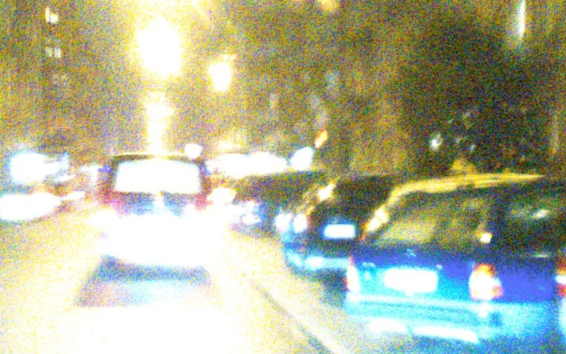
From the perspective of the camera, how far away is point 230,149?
2561 inches

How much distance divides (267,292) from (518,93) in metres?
20.2

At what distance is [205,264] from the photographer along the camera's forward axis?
16.7 metres

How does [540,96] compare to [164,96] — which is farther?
[164,96]

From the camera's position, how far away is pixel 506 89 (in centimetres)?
3187

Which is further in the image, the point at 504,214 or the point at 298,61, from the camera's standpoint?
the point at 298,61

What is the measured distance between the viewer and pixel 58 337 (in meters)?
10.1

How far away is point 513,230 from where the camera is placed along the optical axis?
28.0ft

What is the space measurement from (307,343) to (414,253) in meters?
1.58

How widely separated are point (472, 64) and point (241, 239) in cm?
868

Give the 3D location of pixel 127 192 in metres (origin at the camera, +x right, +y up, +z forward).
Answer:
(-2.47, -0.24, 16.59)

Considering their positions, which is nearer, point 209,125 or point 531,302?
point 531,302

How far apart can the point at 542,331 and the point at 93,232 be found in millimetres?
9604

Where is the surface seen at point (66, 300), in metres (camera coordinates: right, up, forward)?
(-2.74, -1.50, 13.13)

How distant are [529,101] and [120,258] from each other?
20462mm

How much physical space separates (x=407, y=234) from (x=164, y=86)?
56.6 m

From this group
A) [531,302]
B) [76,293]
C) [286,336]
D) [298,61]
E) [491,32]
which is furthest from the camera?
[298,61]

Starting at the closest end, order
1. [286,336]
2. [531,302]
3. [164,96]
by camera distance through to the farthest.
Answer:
[531,302]
[286,336]
[164,96]

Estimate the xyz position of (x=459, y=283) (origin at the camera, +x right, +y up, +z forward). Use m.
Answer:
(1.40, -0.81, 8.59)

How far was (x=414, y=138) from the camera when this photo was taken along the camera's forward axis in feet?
107

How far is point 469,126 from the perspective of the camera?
31.3m

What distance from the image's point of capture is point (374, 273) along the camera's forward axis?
9122 millimetres

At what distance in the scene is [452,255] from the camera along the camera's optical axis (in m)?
8.62
